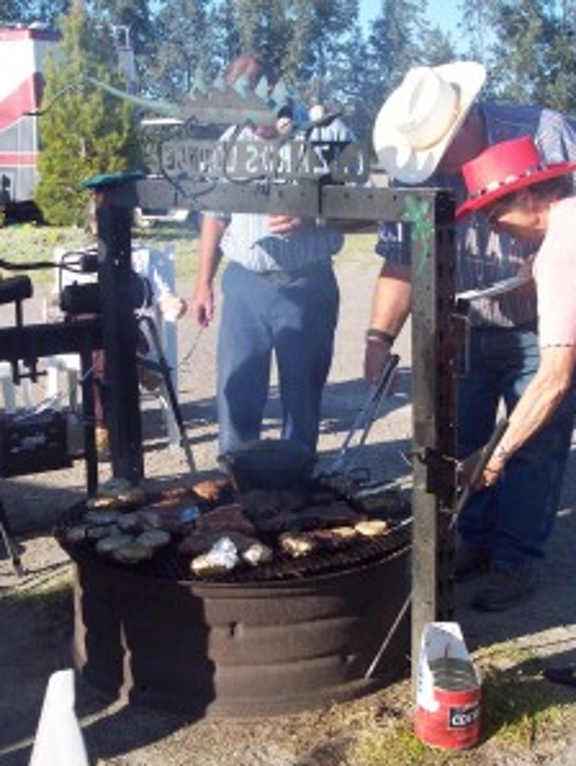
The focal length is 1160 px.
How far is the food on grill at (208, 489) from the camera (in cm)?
413.7
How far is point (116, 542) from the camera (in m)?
3.56
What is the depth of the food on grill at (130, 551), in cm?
351.2
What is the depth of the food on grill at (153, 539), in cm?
361.7
